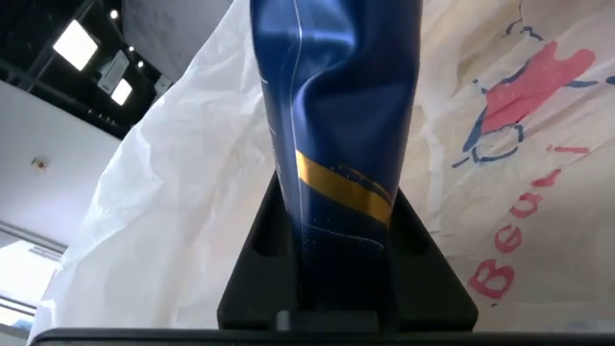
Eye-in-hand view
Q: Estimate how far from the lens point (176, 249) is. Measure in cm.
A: 14.4
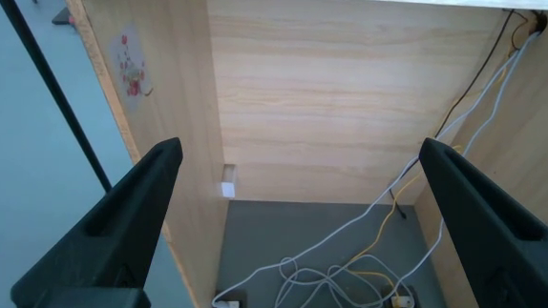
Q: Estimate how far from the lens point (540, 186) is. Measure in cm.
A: 68.3
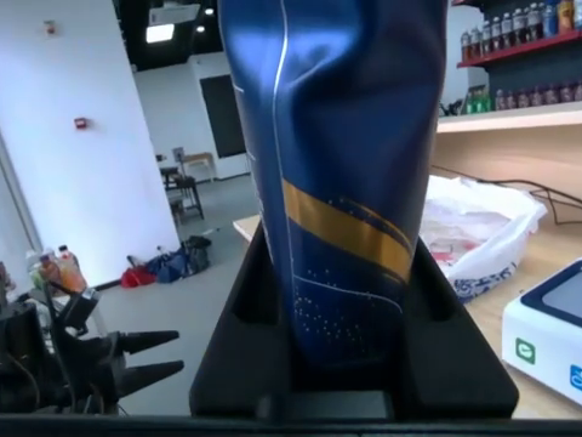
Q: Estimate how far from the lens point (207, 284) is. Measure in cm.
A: 317.4
